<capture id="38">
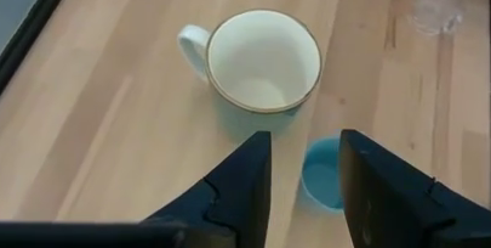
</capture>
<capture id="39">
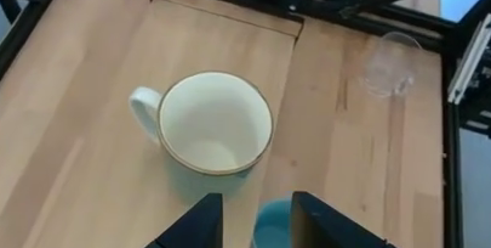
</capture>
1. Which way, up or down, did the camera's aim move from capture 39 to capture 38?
down
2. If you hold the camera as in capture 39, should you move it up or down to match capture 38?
down
